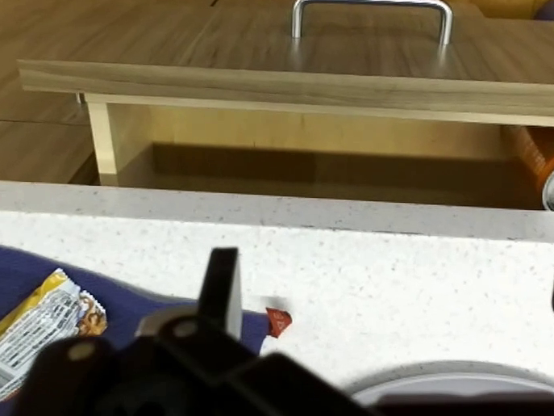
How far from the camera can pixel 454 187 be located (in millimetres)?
495

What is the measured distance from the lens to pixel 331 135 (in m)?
0.48

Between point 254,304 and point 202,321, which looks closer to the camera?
point 202,321

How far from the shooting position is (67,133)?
0.53m

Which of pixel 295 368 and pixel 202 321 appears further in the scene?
pixel 202 321

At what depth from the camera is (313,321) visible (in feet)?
1.26

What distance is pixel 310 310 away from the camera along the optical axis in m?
0.38

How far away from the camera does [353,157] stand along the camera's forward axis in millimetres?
490

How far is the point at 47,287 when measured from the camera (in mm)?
365

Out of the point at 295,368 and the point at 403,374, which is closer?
the point at 295,368

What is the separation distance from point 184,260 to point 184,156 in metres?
0.16

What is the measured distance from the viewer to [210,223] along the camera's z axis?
1.156 feet

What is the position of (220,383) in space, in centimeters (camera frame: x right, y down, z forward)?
(-0.9, 2.8, 9.4)

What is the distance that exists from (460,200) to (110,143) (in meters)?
0.29

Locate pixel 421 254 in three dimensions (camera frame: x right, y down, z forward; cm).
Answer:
(8.6, 2.7, 34.9)

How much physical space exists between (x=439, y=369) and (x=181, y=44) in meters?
0.28

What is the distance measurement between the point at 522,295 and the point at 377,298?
0.09 meters

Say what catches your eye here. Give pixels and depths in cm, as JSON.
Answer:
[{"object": "pulled-out wood-grain drawer", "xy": [380, 89], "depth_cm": 34.7}]
